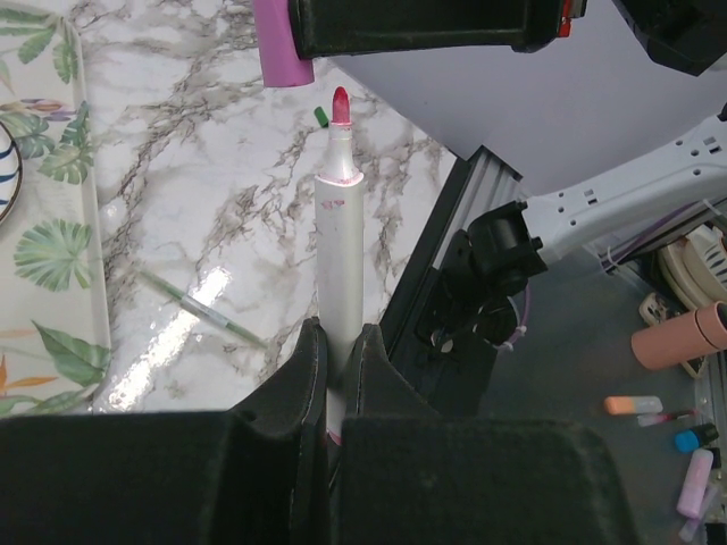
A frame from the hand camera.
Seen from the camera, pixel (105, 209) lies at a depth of 16.9in.
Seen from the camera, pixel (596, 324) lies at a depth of 27.3in.
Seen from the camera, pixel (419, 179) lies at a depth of 26.2in.
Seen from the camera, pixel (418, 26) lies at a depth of 4.7in.
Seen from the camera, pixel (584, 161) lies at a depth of 28.3in.
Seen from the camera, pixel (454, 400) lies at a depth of 20.1in.
